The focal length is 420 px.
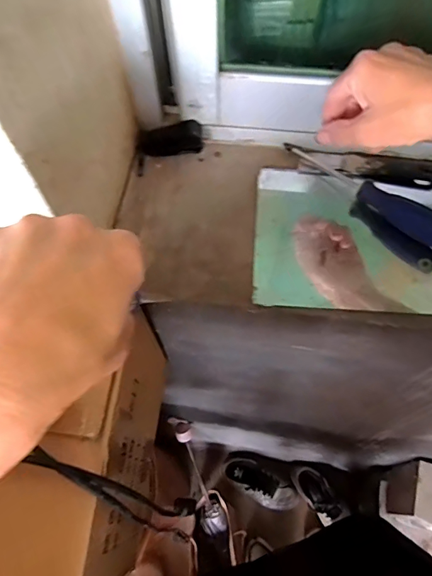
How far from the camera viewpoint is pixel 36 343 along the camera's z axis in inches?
6.07

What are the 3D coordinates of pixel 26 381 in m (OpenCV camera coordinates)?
(-0.066, 0.033, 0.148)

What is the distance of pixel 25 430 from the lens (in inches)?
5.84

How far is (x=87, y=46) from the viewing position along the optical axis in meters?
0.342

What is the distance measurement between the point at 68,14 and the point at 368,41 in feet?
0.995

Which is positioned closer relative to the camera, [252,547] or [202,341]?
[202,341]

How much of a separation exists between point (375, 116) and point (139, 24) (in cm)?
22.4

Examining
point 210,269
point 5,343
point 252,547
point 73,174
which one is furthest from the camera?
point 252,547

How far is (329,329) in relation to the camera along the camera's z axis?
0.412m

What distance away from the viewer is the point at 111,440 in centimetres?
33.4

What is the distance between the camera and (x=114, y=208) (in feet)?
1.439

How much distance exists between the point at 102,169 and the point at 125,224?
65 mm

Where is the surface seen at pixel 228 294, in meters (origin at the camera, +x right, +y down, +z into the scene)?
(0.012, 0.006, 0.401)

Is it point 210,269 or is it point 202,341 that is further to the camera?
point 202,341

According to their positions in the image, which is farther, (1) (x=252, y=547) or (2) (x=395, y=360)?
(1) (x=252, y=547)

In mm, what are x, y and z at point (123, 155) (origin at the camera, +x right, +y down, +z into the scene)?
(-99, -140, 450)

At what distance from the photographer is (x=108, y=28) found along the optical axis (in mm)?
374

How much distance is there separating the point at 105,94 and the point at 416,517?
38.97 inches

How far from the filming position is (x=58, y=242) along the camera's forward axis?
0.603 ft

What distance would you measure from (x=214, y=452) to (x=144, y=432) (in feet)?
3.075

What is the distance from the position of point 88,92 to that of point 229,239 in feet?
0.593

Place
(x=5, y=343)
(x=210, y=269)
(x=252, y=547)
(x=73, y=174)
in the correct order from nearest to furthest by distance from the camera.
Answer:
(x=5, y=343) < (x=73, y=174) < (x=210, y=269) < (x=252, y=547)

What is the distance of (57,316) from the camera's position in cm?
16.3
